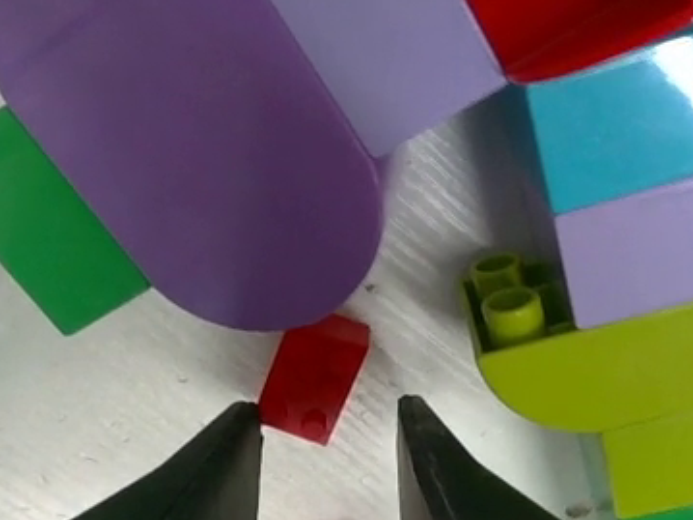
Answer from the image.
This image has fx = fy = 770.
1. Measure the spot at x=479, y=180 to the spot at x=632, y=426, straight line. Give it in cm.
4.9
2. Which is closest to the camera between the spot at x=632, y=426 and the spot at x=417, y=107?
spot at x=417, y=107
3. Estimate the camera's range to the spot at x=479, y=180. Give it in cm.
13.7
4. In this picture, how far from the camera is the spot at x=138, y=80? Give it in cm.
9.6
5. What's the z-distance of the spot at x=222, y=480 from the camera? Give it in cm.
10.3
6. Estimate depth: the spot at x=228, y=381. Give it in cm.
15.4
